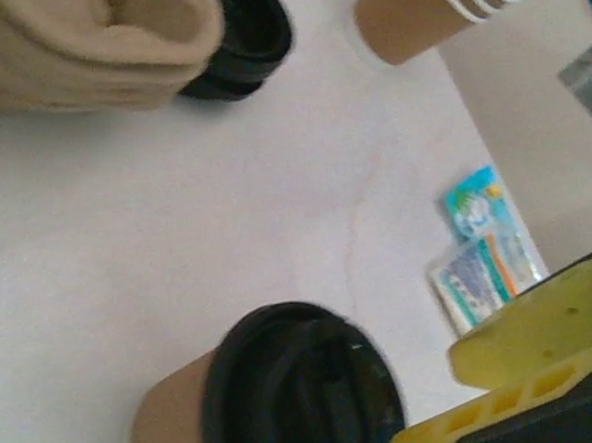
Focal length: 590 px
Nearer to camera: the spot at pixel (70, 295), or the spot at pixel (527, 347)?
Closer: the spot at pixel (527, 347)
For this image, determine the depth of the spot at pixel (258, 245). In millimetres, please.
I'd estimate 343 millimeters.
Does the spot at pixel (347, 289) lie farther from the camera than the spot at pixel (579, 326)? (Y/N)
Y.
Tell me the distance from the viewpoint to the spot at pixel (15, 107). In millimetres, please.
Approximately 258 millimeters.
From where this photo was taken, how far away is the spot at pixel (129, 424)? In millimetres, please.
About 250 millimeters.
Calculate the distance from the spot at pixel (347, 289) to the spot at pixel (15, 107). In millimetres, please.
Just about 223 millimeters.
